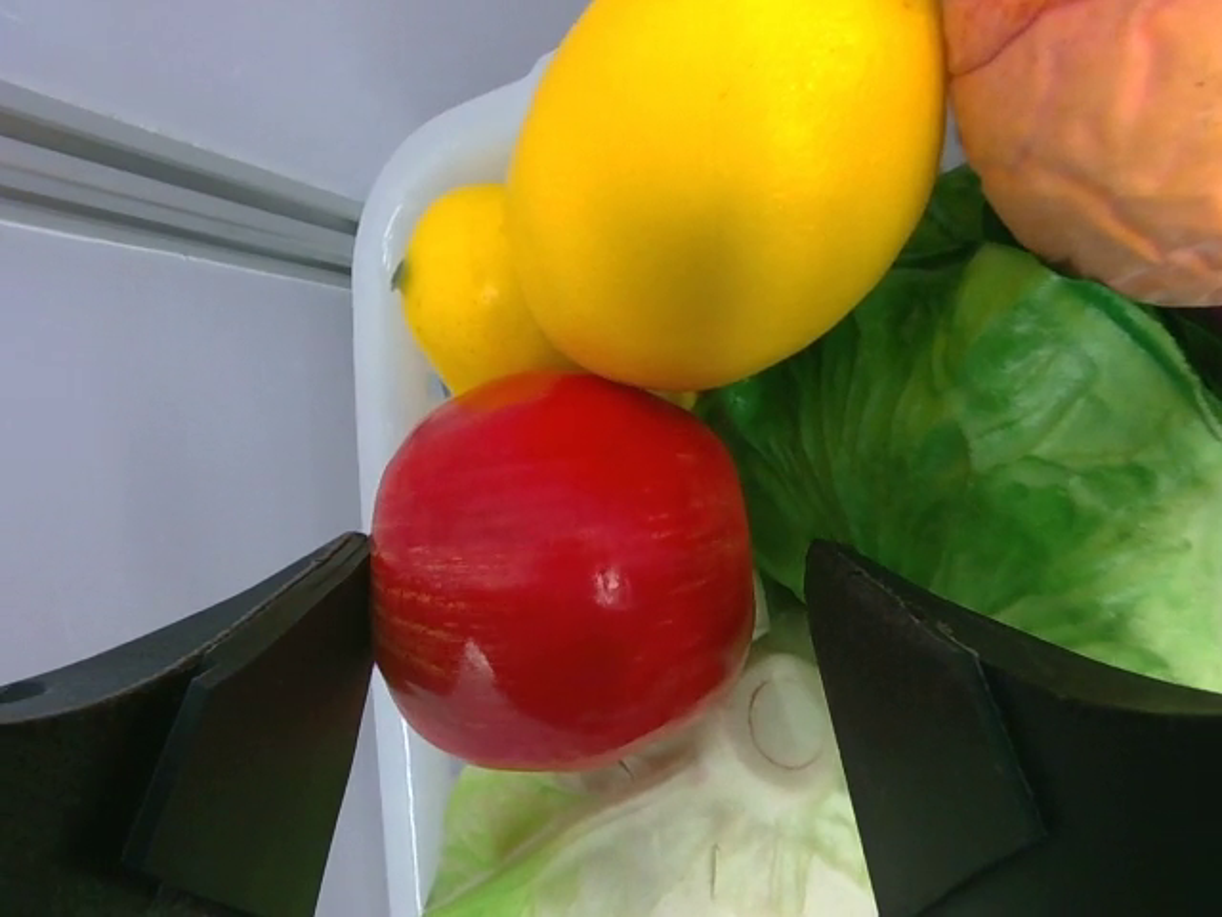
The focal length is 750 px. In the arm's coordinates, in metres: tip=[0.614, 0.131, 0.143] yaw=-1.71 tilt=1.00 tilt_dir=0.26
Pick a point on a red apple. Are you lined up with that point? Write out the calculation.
Red apple: pixel (564, 575)
Where the gripper would land, going straight down: (595, 554)
Gap right in the picture ≈ 0.014 m, ignoring height (the point only appears left of the landing spot because of the viewpoint)
Gap up in the picture ≈ 0.001 m
Picture right, in the arm's axes = (cos(yaw), sin(yaw)) = (cos(-1.71), sin(-1.71)) = (-0.139, -0.990)
Picture up, in the arm's axes = (-sin(yaw), cos(yaw)) = (0.990, -0.139)
Move = gap right × picture right + gap up × picture up = 0.014 × (-0.139, -0.990) + 0.001 × (0.990, -0.139) = (-0.001, -0.014) m
New position = tip + move = (0.614, 0.131) + (-0.001, -0.014) = (0.613, 0.117) m
Length of the move = √((-0.001)² + (-0.014)²) = 0.014 m
Lined up (within 0.02 m)? 0.014 < 0.02, so yes
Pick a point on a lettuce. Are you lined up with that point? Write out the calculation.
Lettuce: pixel (955, 440)
Where the gripper would land, going straight down: (595, 554)
Gap right in the picture ≈ 0.066 m
Gap up in the picture ≈ 0.021 m
Picture right, in the arm's axes = (cos(yaw), sin(yaw)) = (cos(-1.71), sin(-1.71)) = (-0.139, -0.990)
Picture up, in the arm's axes = (-sin(yaw), cos(yaw)) = (0.990, -0.139)
Move = gap right × picture right + gap up × picture up = 0.066 × (-0.139, -0.990) + 0.021 × (0.990, -0.139) = (0.012, -0.068) m
New position = tip + move = (0.614, 0.131) + (0.012, -0.068) = (0.626, 0.063) m
Length of the move = √(0.012² + (-0.068)²) = 0.069 m
Lined up (within 0.02 m)? 0.069 ≥ 0.02, so no
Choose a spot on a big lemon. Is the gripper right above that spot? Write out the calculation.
Big lemon: pixel (726, 172)
Where the gripper would land, going straight down: (595, 554)
Gap right in the picture ≈ 0.042 m
Gap up in the picture ≈ 0.056 m
Picture right, in the arm's axes = (cos(yaw), sin(yaw)) = (cos(-1.71), sin(-1.71)) = (-0.139, -0.990)
Picture up, in the arm's axes = (-sin(yaw), cos(yaw)) = (0.990, -0.139)
Move = gap right × picture right + gap up × picture up = 0.042 × (-0.139, -0.990) + 0.056 × (0.990, -0.139) = (0.050, -0.049) m
New position = tip + move = (0.614, 0.131) + (0.050, -0.049) = (0.664, 0.082) m
Length of the move = √(0.050² + (-0.049)²) = 0.070 m
Lined up (within 0.02 m)? 0.070 ≥ 0.02, so no
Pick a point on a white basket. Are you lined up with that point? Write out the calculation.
White basket: pixel (384, 251)
Where the gripper would land, going straight down: (595, 554)
Gap right in the picture ≈ -0.066 m
Gap up in the picture ≈ 0.073 m
Picture right, in the arm's axes = (cos(yaw), sin(yaw)) = (cos(-1.71), sin(-1.71)) = (-0.139, -0.990)
Picture up, in the arm's axes = (-sin(yaw), cos(yaw)) = (0.990, -0.139)
Move = gap right × picture right + gap up × picture up = -0.066 × (-0.139, -0.990) + 0.073 × (0.990, -0.139) = (0.081, 0.055) m
New position = tip + move = (0.614, 0.131) + (0.081, 0.055) = (0.695, 0.186) m
Length of the move = √(0.081² + 0.055²) = 0.098 m
Lined up (within 0.02 m)? 0.098 ≥ 0.02, so no
